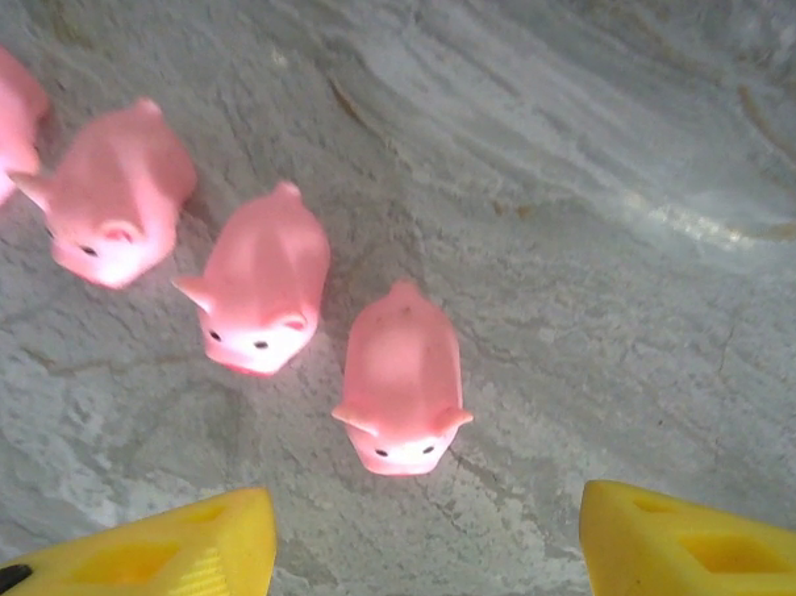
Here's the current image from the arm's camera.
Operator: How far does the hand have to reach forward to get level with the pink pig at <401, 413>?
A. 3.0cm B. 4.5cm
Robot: A
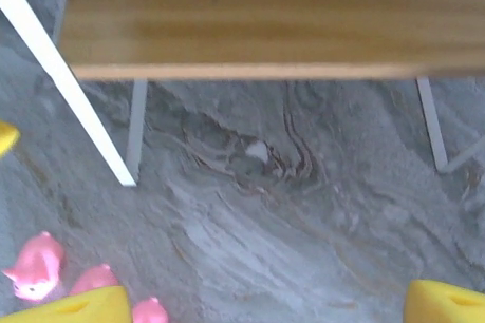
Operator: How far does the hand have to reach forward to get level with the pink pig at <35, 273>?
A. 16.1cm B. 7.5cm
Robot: A
